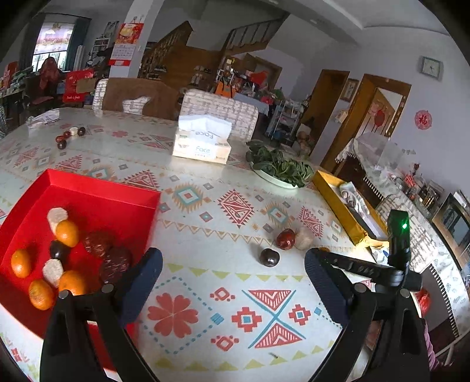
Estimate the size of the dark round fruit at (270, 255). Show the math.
True size ≈ 2.5 cm
Opposite edges: (265, 266), (273, 250)
Size in pixels = √((273 - 265)² + (266 - 250)²) = 18 px
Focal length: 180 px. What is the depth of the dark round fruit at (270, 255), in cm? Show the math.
Distance = focal length × true size / size in pixels = 180 × 2.5 / 18 = 25.0 cm
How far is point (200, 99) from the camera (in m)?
0.796
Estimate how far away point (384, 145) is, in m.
1.201
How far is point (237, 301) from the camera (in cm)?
19.3
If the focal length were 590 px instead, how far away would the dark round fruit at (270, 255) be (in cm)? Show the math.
Distance = focal length × true size / size in pixels = 590 × 2.5 / 18 = 81.9 cm
